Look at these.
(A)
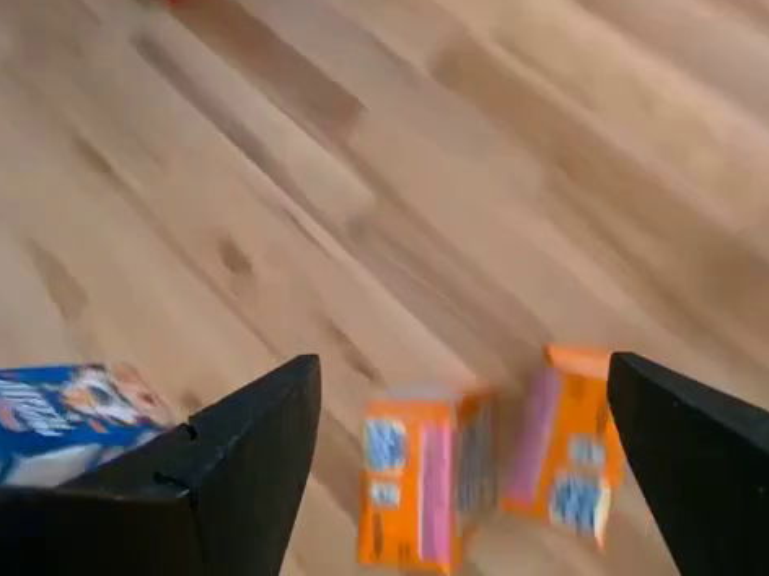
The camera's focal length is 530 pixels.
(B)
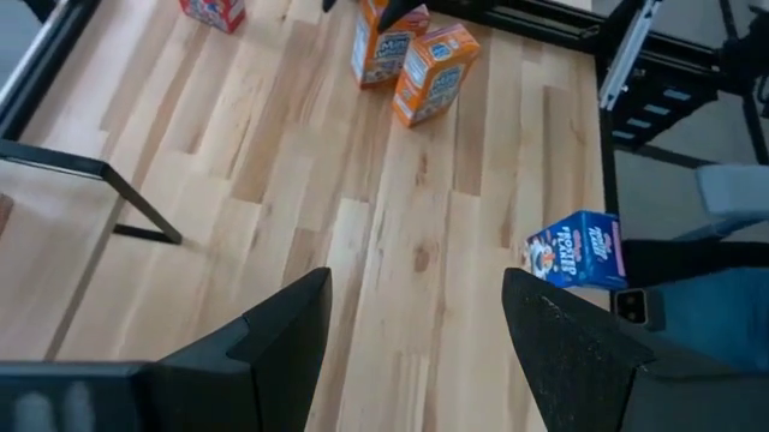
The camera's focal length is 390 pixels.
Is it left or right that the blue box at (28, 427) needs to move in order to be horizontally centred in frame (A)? right
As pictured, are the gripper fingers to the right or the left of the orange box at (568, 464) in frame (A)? left
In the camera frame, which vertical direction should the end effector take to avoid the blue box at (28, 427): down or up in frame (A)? up
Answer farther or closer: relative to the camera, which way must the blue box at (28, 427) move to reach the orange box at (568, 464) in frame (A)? closer
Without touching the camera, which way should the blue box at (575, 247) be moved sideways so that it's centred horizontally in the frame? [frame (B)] left
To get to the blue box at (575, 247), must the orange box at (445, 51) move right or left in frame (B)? right
